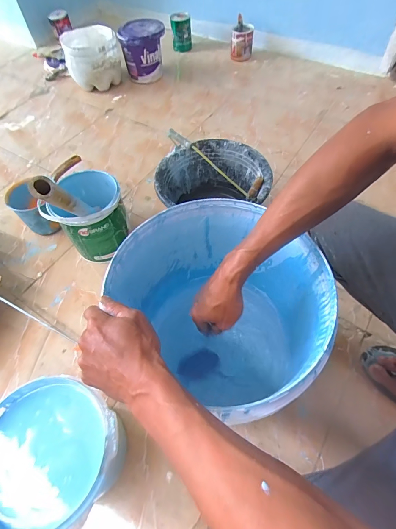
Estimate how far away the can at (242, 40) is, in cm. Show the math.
Opposite edges: (244, 24), (240, 62)
Real size ≈ 18.0 cm
Size in the image = √((244 − 240)² + (62 − 24)²) = 38 px
Focal length ≈ 300 px
Depth = focal length × real size / size in the image = 300 × 18.0 / 38 = 142.1 cm
